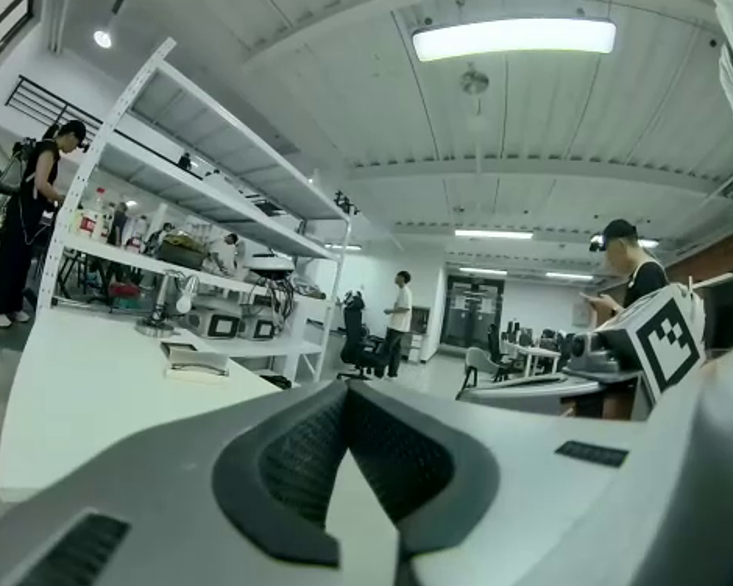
The spot at pixel (541, 338) is how far from the spot at pixel (507, 69)? Give it in cm. Answer: 527
the spot at pixel (406, 84) further than 110 cm from cam
Reply YES or NO. Answer: YES
How far is the spot at pixel (540, 261) beyond the spot at pixel (304, 281) as seen from the camera? Give it in cm. Answer: 288
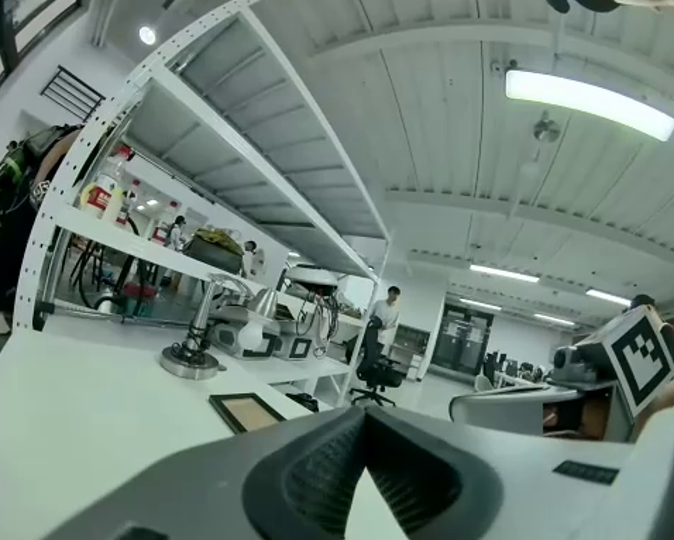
The spot at pixel (325, 152) is how far from the spot at pixel (444, 217)? Give it in cm. Answer: 250
the spot at pixel (325, 152) further than 200 cm from cam
Reply YES or NO. Answer: NO
How far is the spot at pixel (542, 354) beyond the spot at pixel (549, 247) as seen from the camera? Give it in cm. Answer: 122
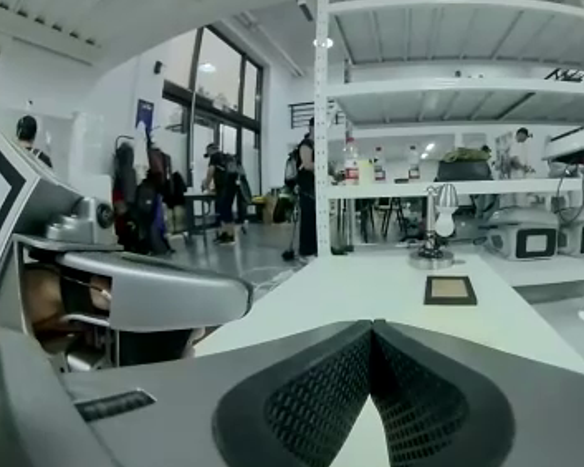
The spot at pixel (440, 202) is how far from the spot at pixel (235, 40)? Give it in cm. Answer: 629
the spot at pixel (263, 186) further than 1000 cm from cam
Reply YES or NO. Answer: NO
How far is the spot at pixel (465, 187) beyond the spot at pixel (440, 202) as seen from the camera? Give it in cm. Answer: 24
